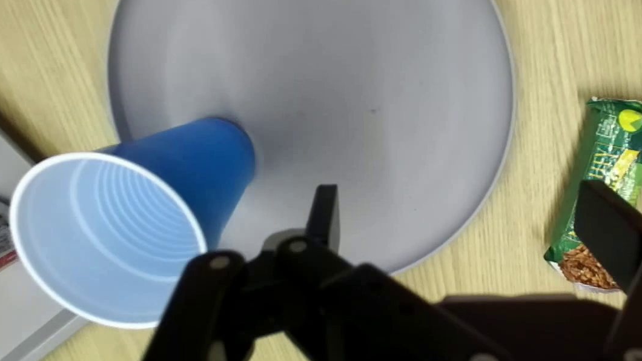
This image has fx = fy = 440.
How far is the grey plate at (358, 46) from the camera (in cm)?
28.8
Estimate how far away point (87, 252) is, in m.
0.235
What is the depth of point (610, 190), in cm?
14.6
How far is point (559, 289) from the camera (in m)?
0.325
